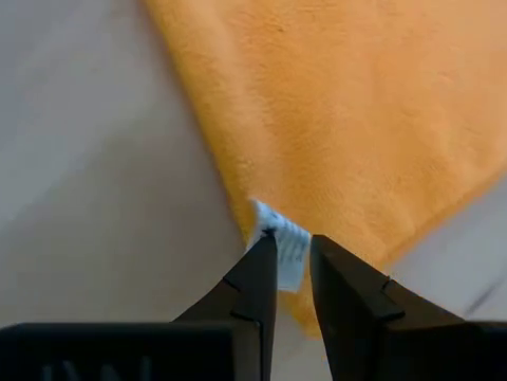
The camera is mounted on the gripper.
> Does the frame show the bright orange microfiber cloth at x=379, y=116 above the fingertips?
yes
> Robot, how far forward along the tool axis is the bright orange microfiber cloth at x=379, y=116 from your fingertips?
3.7cm
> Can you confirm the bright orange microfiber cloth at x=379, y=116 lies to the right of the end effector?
yes
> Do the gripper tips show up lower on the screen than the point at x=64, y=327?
no
